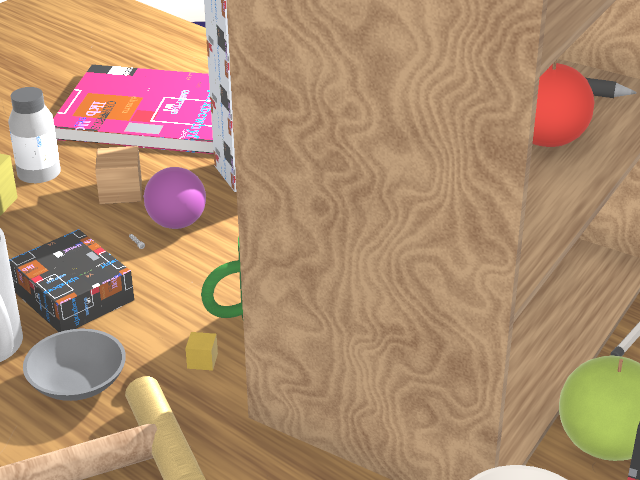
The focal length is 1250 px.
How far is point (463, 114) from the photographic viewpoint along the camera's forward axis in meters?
0.70

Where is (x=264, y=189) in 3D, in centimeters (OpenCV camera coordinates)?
(-3.6, -3.3, 81.6)

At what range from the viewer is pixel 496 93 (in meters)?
0.68

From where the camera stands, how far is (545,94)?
891mm

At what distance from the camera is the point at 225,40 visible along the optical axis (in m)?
1.11

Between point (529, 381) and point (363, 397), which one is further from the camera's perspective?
point (529, 381)

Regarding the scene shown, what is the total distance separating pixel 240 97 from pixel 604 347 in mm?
401

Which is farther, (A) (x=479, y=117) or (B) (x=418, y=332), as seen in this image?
(B) (x=418, y=332)

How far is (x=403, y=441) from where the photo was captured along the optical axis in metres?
0.87

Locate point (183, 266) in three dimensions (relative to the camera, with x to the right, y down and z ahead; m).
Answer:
(-0.121, 0.023, 1.107)

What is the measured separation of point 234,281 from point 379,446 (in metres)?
0.26

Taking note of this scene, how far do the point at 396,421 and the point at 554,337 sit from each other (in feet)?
0.69

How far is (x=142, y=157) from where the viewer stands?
125.9 cm

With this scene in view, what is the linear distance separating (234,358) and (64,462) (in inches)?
7.04

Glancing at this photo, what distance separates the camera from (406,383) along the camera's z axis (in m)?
0.84

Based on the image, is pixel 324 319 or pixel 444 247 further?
pixel 324 319

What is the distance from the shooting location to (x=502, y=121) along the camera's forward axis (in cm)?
69.0
